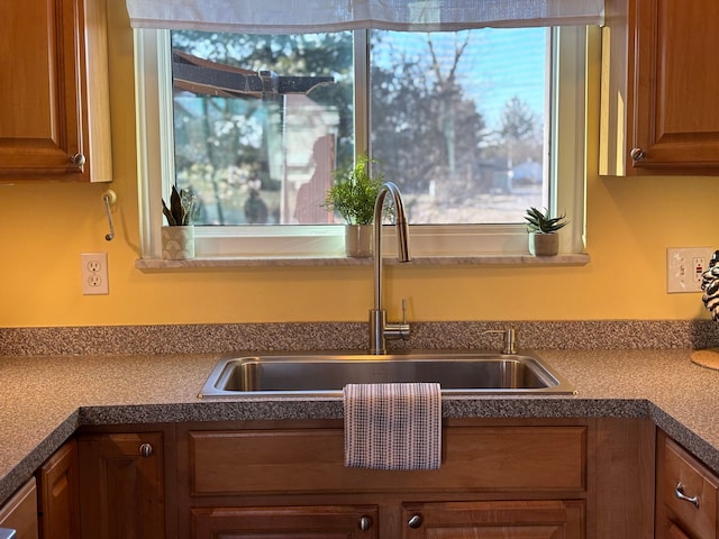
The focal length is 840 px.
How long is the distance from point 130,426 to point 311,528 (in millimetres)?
442

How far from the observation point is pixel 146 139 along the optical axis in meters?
2.31

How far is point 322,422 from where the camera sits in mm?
1806

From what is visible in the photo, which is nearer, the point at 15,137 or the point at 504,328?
the point at 15,137

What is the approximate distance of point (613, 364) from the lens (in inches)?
82.6

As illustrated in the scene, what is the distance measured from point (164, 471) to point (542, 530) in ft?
2.69

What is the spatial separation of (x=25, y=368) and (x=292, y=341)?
26.8 inches

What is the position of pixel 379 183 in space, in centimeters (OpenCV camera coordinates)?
(5, -24, 232)

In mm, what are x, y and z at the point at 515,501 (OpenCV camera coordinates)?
(335, 499, 1816)

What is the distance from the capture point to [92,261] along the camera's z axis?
2270mm

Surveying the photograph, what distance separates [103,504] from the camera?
179cm

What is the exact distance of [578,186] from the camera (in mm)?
2346

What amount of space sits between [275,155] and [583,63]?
2.92 ft

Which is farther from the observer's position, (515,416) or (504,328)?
(504,328)

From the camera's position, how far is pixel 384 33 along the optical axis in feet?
7.78

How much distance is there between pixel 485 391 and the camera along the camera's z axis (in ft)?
6.02

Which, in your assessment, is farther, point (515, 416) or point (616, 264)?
point (616, 264)

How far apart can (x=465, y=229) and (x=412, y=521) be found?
2.98 ft

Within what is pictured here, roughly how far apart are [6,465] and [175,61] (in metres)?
1.32

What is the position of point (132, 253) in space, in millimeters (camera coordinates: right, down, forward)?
(-615, -44, 2281)

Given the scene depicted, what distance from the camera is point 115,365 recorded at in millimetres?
2135
